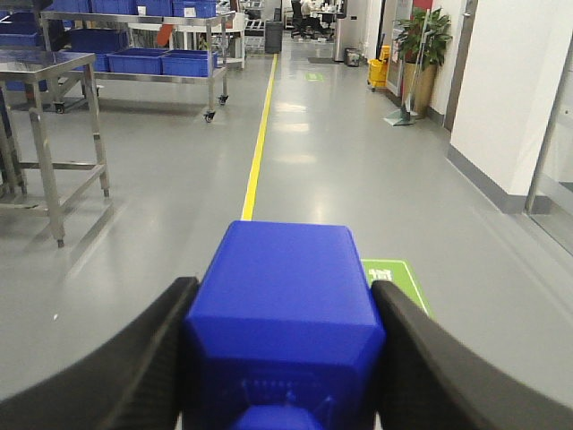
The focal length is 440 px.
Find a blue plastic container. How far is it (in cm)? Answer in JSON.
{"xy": [283, 327], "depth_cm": 10.0}
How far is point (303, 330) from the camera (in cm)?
10.0
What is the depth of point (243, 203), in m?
2.507
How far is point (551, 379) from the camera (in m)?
1.417
